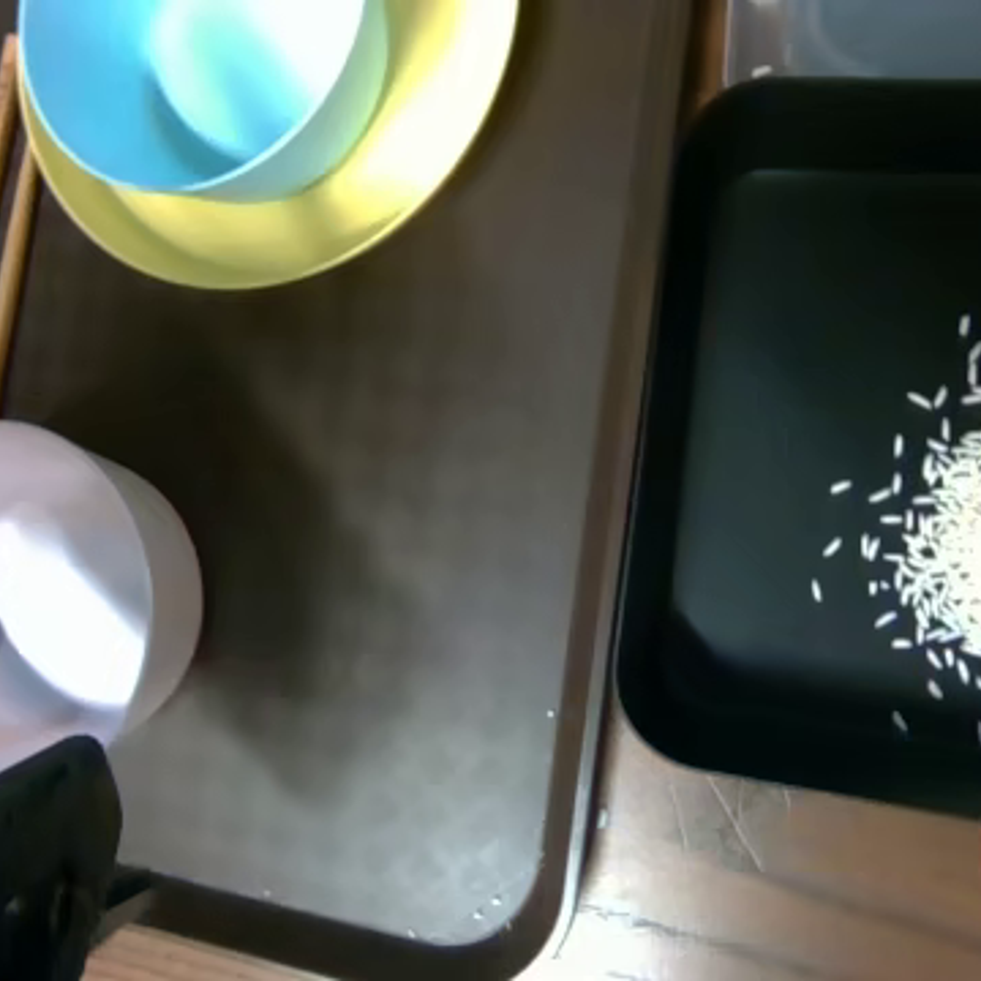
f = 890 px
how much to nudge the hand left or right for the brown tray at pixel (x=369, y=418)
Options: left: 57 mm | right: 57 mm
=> left: 57 mm
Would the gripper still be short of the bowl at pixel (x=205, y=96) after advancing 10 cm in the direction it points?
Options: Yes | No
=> Yes
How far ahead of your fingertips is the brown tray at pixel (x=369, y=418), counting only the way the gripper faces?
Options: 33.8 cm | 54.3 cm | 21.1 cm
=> 21.1 cm
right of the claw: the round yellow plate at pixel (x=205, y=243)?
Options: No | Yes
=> No
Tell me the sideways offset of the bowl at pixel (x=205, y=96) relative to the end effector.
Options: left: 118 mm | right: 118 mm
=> left: 118 mm
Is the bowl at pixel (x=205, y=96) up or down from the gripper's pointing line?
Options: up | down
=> up
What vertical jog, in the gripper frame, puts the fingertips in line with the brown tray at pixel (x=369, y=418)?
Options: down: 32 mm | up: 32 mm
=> down: 32 mm
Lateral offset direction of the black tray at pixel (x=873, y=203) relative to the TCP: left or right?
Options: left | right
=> right
